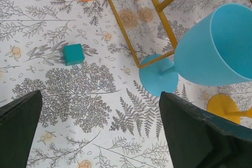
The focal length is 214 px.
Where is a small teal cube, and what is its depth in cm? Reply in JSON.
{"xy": [73, 53], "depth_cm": 30.7}
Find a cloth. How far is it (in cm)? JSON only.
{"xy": [99, 98], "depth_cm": 32.8}
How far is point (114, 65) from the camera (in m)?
0.348
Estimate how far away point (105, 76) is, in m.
0.339
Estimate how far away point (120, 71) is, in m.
0.348
